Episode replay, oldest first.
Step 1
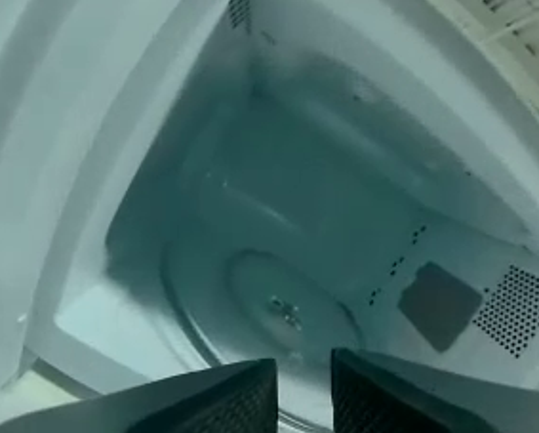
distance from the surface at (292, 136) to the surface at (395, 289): 9.3 inches
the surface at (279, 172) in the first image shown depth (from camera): 14.1 inches
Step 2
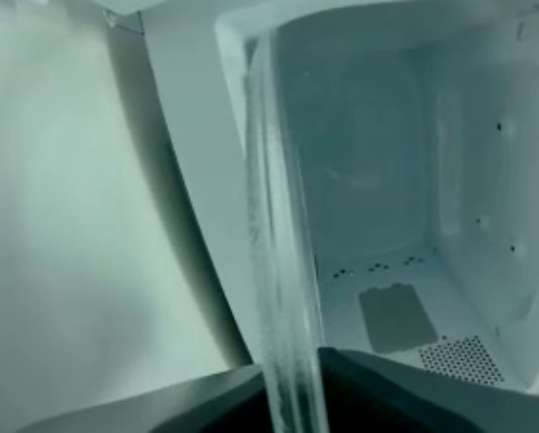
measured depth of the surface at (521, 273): 7.1 inches
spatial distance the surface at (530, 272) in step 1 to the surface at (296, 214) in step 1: 10.5 inches
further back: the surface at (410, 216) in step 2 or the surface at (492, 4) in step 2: The surface at (410, 216) in step 2
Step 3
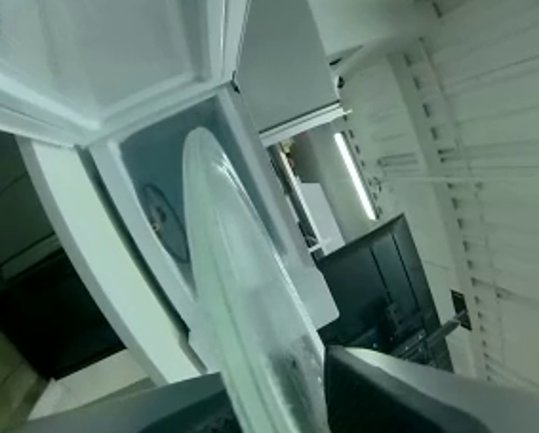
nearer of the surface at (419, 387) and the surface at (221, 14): The surface at (419, 387)
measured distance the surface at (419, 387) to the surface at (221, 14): 11.2 inches
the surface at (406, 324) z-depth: 51.5 inches
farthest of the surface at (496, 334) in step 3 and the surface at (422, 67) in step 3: The surface at (496, 334) in step 3
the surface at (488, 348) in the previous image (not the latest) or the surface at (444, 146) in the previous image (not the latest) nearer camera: The surface at (488, 348) in the previous image (not the latest)
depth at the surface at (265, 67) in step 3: 38.2 inches
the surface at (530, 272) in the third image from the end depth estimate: 7.4 inches
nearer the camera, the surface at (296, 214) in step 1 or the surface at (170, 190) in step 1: The surface at (170, 190) in step 1
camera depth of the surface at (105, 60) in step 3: 9.2 inches
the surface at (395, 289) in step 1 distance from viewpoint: 13.6 inches
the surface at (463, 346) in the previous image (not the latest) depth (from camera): 8.5 inches
